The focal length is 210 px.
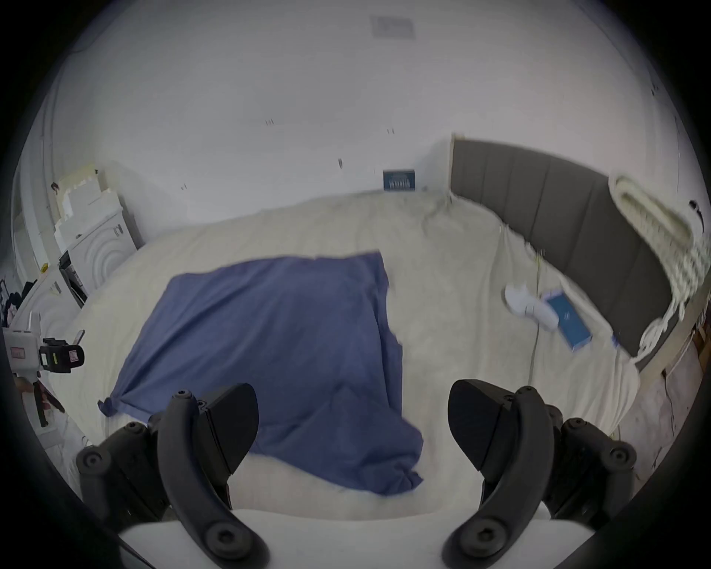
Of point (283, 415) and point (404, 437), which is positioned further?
point (283, 415)

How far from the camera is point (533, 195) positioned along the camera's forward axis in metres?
0.43

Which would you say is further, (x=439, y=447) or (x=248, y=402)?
(x=439, y=447)

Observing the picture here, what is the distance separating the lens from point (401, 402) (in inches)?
9.88

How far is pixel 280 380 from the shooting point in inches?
11.24

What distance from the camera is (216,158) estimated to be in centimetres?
86.5

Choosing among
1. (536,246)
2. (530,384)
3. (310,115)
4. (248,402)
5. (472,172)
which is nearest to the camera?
(248,402)

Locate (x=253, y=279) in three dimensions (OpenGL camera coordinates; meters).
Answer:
(-0.243, 0.013, -0.463)

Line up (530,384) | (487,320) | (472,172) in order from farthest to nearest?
(472,172) > (487,320) > (530,384)

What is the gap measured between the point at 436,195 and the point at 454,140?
339 millimetres

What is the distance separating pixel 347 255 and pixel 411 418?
403 mm

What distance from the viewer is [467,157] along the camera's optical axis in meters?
0.74

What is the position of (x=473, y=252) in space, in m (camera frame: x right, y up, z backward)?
(0.307, 0.087, -0.495)

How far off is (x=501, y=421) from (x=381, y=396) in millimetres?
218

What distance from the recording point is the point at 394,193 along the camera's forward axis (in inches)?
37.85

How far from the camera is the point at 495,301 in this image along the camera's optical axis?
0.36 metres

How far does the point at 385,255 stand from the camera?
52.0 centimetres

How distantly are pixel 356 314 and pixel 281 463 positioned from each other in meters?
0.26

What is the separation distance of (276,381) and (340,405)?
0.11 meters

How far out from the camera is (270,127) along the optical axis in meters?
0.82

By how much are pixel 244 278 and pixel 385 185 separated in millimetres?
904

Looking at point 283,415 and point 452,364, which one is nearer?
point 283,415

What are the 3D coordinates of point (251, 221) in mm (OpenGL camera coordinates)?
(-485, 293, -870)
